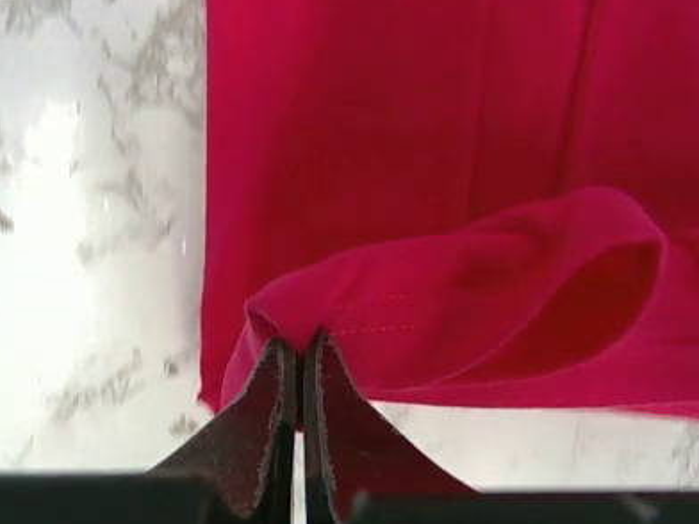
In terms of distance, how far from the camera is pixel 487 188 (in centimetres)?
26.4

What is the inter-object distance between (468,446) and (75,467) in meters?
0.159

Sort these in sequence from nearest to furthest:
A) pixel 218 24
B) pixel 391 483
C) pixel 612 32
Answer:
pixel 391 483 < pixel 218 24 < pixel 612 32

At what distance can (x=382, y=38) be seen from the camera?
0.244 m

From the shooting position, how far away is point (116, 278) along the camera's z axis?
0.827ft

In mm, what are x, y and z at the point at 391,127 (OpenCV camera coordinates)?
(15, -48, 251)

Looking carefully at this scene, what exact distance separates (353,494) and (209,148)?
0.191 meters

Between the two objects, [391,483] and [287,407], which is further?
[287,407]

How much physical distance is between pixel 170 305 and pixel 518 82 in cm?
15.2

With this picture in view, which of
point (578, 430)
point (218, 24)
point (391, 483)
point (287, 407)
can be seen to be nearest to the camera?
point (391, 483)

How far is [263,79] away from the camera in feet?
0.787

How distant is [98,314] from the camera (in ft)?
0.832

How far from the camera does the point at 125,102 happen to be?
0.240 m

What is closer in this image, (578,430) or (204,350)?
(204,350)

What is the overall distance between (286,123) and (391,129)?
38 millimetres

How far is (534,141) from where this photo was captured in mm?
264

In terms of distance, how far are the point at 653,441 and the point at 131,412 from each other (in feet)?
0.740

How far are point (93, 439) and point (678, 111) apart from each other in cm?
25.5

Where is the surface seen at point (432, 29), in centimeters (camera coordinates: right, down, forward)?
(2.9, -8.1, 24.7)

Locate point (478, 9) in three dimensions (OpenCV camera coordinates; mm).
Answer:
(45, -89, 249)

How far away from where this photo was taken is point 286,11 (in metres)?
0.237

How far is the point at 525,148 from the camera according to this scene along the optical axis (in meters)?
0.264

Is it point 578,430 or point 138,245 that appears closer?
point 138,245
